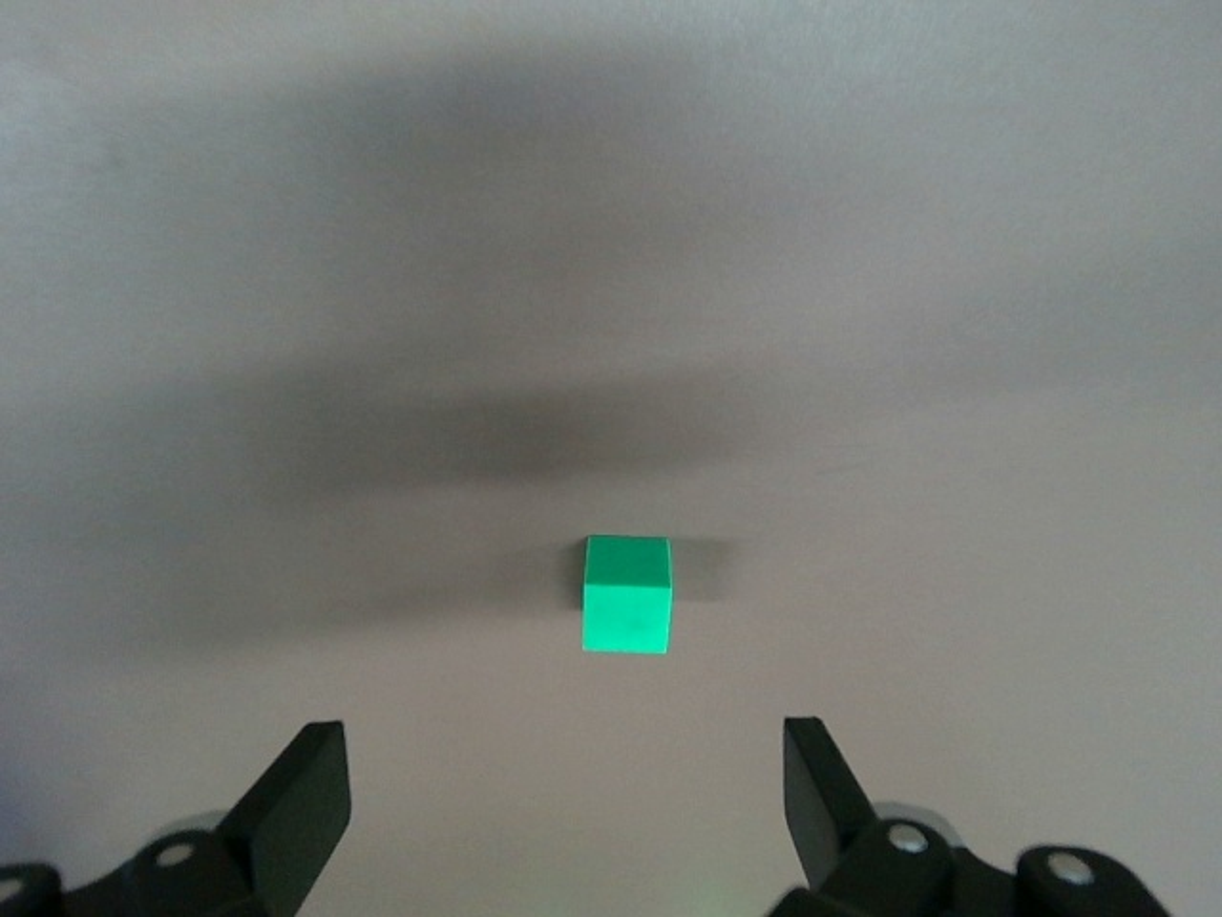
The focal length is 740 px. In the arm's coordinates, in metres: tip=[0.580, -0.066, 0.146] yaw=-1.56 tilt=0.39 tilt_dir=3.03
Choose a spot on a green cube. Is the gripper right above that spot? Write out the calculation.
Green cube: at (631, 587)
Going straight down, the gripper lands at: (603, 423)
Offset right in the picture ≈ 0.012 m
Offset up in the picture ≈ -0.057 m
Picture right, in the arm's axes = (cos(yaw), sin(yaw)) = (cos(-1.56), sin(-1.56)) = (0.011, -1.000)
Picture up, in the arm's axes = (-sin(yaw), cos(yaw)) = (1.000, 0.011)
Move = offset right × picture right + offset up × picture up = 0.012 × (0.011, -1.000) + (-0.057) × (1.000, 0.011) = (-0.057, -0.013) m
Goal = tip + move = (0.580, -0.066) + (-0.057, -0.013) = (0.523, -0.079) m
Distance to move = √((-0.057)² + (-0.013)²) = 0.058 m
Lined up (within 0.02 m)? 0.058 ≥ 0.02, so no
